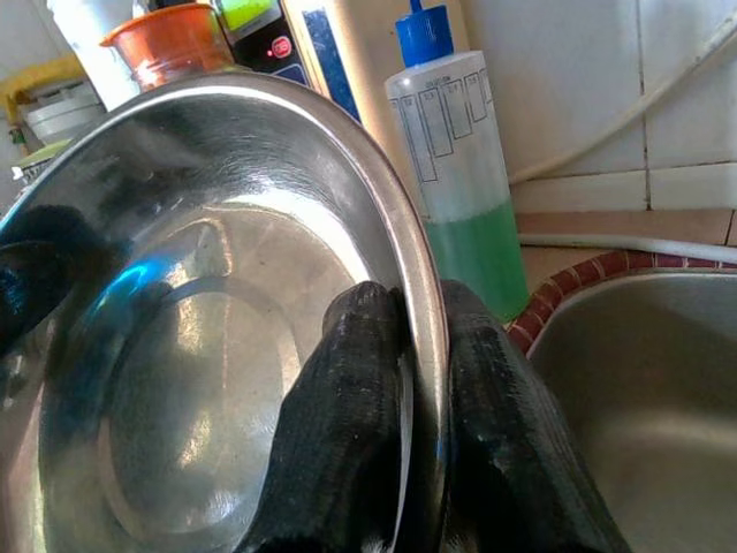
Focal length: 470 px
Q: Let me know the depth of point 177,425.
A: ~14.0 centimetres.
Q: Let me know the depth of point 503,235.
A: ~28.2 centimetres.
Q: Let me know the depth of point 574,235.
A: ~36.1 centimetres.
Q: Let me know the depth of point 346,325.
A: ~7.1 centimetres.
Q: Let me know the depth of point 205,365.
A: ~14.1 centimetres.
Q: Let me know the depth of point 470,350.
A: ~6.8 centimetres.
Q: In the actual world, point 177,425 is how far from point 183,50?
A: ~24.8 centimetres.
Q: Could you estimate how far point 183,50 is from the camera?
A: ~29.0 centimetres.
